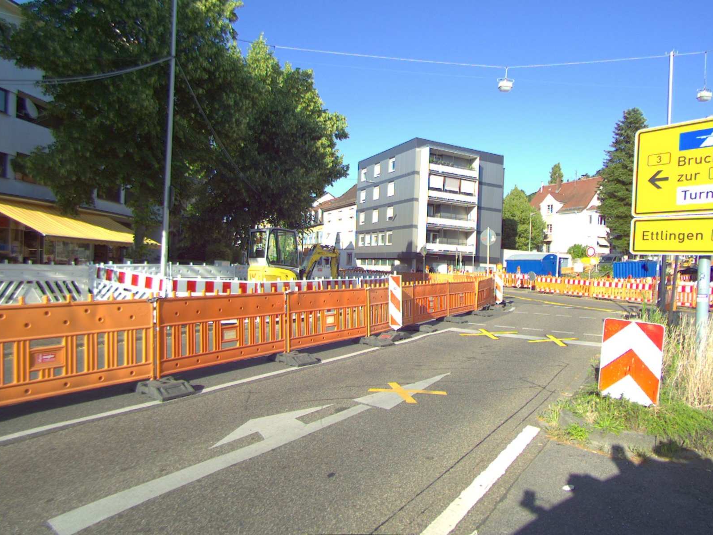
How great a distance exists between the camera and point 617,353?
4.34 metres

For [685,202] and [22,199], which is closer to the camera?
[685,202]

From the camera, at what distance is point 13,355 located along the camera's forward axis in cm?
670

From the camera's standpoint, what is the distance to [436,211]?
48.6 metres

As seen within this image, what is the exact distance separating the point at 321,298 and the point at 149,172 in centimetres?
809

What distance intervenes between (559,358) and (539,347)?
107 centimetres

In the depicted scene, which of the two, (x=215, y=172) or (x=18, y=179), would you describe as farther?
(x=18, y=179)

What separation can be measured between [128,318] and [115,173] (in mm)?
8913

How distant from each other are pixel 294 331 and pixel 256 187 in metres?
11.1

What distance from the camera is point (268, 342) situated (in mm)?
6742

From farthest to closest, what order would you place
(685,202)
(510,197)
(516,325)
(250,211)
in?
(510,197) → (250,211) → (516,325) → (685,202)

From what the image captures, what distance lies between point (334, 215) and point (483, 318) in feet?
179

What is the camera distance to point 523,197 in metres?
69.2

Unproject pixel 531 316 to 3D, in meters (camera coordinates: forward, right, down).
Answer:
(12.90, 5.18, 1.38)

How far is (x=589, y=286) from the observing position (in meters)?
24.9

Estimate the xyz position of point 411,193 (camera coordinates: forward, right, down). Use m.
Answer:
(46.83, 5.90, -7.57)

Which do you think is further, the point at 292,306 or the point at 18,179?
the point at 18,179

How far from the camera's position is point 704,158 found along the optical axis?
18.9ft

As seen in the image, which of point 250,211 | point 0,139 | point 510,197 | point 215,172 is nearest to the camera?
point 215,172

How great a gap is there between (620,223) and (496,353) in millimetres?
2718

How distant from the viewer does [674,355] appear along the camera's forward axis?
13.2 feet

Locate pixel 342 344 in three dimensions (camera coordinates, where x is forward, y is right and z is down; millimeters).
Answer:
(8052, -267, 1354)

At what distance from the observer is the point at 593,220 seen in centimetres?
6506
